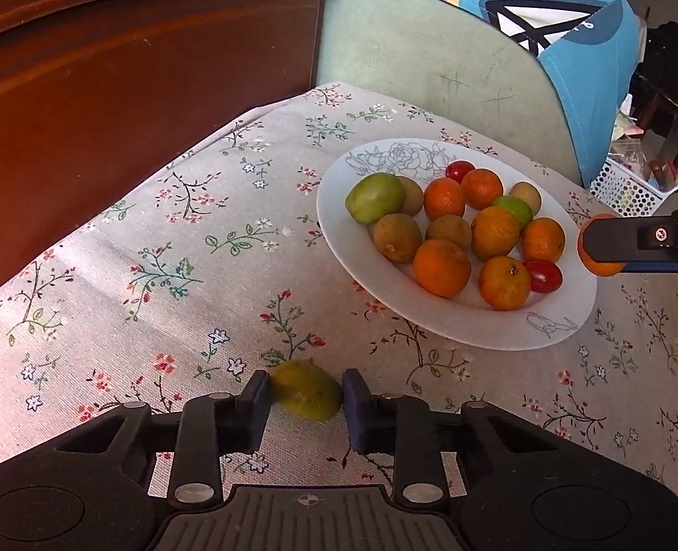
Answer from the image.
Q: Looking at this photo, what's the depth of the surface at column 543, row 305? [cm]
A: 21.4 centimetres
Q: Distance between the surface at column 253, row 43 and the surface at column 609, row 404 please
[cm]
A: 37.8 centimetres
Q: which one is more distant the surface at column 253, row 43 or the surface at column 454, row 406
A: The surface at column 253, row 43
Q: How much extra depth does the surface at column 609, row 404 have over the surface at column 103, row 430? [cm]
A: 10.7 centimetres
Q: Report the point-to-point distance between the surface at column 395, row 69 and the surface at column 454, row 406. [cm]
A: 33.9 centimetres
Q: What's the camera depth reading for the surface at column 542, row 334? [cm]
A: 19.4 centimetres
